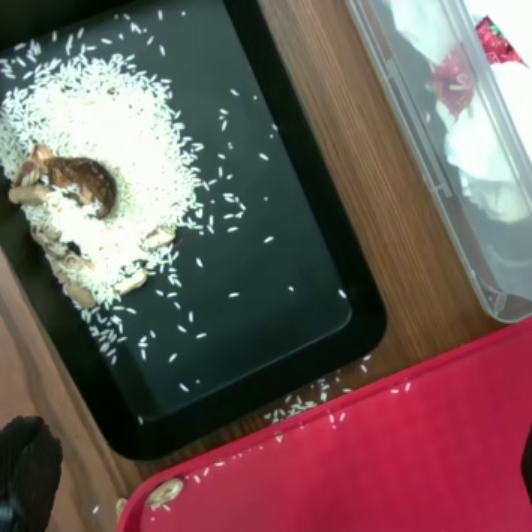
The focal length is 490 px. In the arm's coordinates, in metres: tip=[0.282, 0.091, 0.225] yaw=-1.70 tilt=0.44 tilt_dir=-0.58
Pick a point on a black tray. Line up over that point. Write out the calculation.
Black tray: pixel (285, 336)
Spot straight below the gripper: (218, 297)
Error right in the image ≈ 0.046 m
Error up in the image ≈ -0.028 m
Image right, in the arm's axes = (cos(yaw), sin(yaw)) = (cos(-1.70), sin(-1.70)) = (-0.129, -0.992)
Image up, in the arm's axes = (-sin(yaw), cos(yaw)) = (0.992, -0.129)
Move = error right × image right + error up × image up = 0.046 × (-0.129, -0.992) + (-0.028) × (0.992, -0.129) = (-0.034, -0.042) m
Goal = tip + move = (0.282, 0.091) + (-0.034, -0.042) = (0.248, 0.049) m
Distance to move = √((-0.034)² + (-0.042)²) = 0.054 m
Lined up already (within 0.02 m)? 0.054 ≥ 0.02, so no
